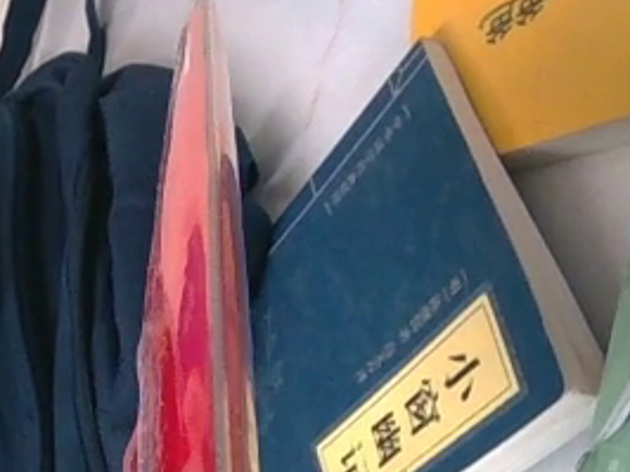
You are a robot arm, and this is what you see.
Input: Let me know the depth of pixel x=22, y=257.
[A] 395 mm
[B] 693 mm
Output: [A]
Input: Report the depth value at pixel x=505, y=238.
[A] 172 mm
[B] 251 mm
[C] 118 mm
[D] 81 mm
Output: [B]
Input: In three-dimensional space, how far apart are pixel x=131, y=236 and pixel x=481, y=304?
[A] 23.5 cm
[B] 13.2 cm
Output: [B]
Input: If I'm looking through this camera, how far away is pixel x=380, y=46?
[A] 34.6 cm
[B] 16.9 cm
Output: [A]
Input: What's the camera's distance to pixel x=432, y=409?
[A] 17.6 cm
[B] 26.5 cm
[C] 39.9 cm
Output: [B]
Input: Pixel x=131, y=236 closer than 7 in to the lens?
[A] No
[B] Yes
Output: [A]
